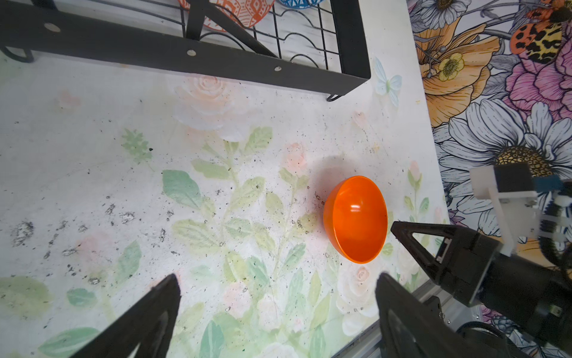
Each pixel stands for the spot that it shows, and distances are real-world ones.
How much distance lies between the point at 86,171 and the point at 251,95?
0.199 m

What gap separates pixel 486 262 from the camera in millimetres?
188

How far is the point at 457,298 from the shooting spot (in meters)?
0.197

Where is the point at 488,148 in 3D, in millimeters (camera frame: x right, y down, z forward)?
(526, -56, 501)

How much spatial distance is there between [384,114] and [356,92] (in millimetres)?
88

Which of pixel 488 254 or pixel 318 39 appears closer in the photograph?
pixel 488 254

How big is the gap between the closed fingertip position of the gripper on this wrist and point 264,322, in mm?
204

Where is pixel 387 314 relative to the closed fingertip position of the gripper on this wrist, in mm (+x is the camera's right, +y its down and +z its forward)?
(49, 8, -5)

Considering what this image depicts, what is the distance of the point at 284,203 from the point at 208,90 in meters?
0.173

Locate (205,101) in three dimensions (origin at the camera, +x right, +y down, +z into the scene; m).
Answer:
(-0.092, -0.083, 0.252)

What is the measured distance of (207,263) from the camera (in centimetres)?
23.1

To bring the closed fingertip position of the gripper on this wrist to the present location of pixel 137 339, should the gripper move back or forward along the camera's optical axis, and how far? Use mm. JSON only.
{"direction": "back", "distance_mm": 29}

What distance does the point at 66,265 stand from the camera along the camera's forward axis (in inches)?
6.94

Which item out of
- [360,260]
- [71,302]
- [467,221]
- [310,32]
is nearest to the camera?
[71,302]

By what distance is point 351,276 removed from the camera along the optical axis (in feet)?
1.097

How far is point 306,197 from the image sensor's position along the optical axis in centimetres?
30.8

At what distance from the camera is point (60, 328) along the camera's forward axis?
0.559 feet

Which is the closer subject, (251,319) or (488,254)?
(488,254)

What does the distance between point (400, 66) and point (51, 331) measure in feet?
2.292

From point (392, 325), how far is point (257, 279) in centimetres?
19.9

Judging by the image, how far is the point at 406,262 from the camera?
0.411m

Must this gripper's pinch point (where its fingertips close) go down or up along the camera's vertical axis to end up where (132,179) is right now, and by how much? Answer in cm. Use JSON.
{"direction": "up", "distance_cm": 4.4}

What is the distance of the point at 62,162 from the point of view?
0.183 m

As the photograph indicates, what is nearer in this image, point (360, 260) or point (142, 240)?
point (142, 240)

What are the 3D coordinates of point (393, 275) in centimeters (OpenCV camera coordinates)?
(22.0, 18.6, 38.6)

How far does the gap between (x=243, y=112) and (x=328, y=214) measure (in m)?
0.177

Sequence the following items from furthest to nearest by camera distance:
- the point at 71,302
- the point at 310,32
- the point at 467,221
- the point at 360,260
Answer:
1. the point at 467,221
2. the point at 310,32
3. the point at 360,260
4. the point at 71,302
